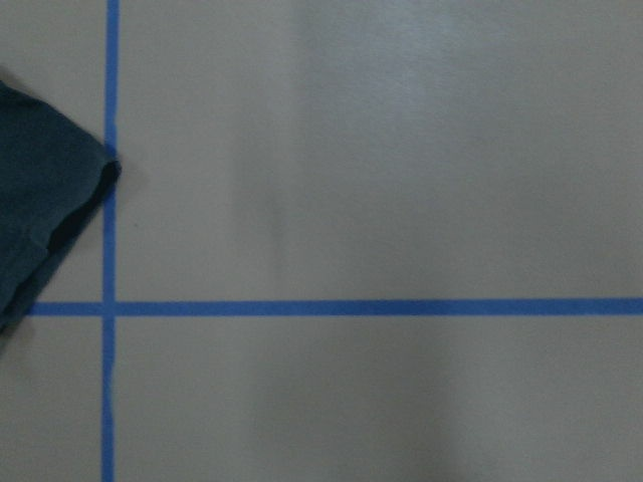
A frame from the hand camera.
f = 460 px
Query: Verify: the point at (45, 58) has smaller depth from the camera than the point at (323, 258).
Result: No
Query: Verify: the point at (13, 285) has smaller depth from the camera than the point at (425, 329).
Result: No
Query: How far from the camera would you say the point at (561, 346) is? A rough figure will do.
Result: About 28 cm
Query: Please estimate how far the point at (561, 346) lies from the point at (284, 282). A rough figure will do.
Result: About 17 cm
